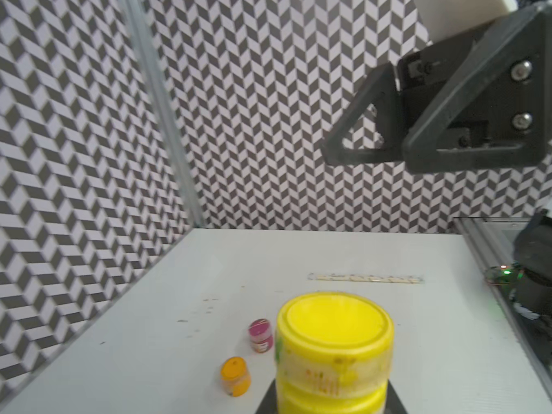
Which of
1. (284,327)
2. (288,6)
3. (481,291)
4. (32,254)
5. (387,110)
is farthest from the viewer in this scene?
(288,6)

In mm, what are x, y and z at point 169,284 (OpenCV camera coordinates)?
(-216, 156, 602)

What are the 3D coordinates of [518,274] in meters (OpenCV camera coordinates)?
(0.420, 0.108, 0.410)

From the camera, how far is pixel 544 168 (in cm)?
53.6

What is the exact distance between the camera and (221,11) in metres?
0.624

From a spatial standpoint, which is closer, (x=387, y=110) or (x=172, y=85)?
(x=387, y=110)

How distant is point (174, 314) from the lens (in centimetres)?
51.9

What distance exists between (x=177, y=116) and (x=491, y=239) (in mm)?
783

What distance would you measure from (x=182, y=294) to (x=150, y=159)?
31.3 centimetres

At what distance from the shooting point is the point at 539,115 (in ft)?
0.380

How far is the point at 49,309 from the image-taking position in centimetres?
48.2

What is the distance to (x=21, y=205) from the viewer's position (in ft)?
1.516

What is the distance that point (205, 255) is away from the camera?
68.0cm

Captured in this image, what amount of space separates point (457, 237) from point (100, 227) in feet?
2.436

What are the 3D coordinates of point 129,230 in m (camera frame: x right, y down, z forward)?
(-0.303, 0.051, 0.631)

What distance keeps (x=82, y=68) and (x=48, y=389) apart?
0.489m

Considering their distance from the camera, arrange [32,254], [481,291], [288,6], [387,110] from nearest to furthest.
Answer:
1. [387,110]
2. [481,291]
3. [32,254]
4. [288,6]

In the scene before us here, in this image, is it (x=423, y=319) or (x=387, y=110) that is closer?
(x=387, y=110)

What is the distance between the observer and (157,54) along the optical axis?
0.698 meters

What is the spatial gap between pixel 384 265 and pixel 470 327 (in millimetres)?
184

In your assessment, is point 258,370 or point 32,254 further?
point 32,254

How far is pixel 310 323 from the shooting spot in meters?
0.077

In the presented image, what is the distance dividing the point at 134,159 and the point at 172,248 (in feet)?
0.709
